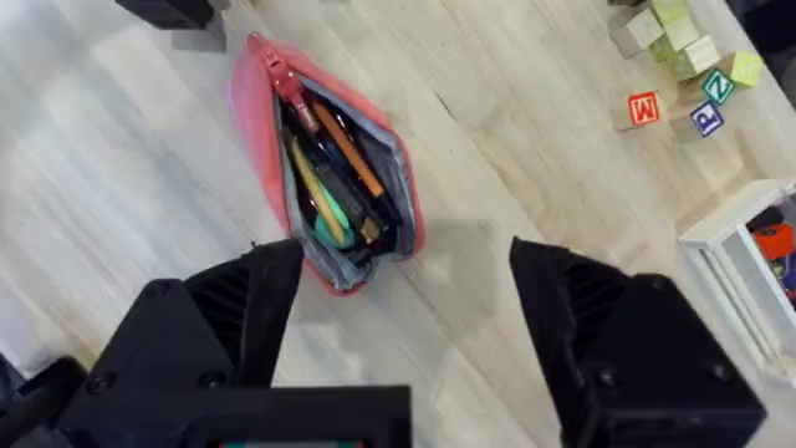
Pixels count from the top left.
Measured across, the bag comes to 106mm.
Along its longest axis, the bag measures 209mm.
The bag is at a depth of 327mm.
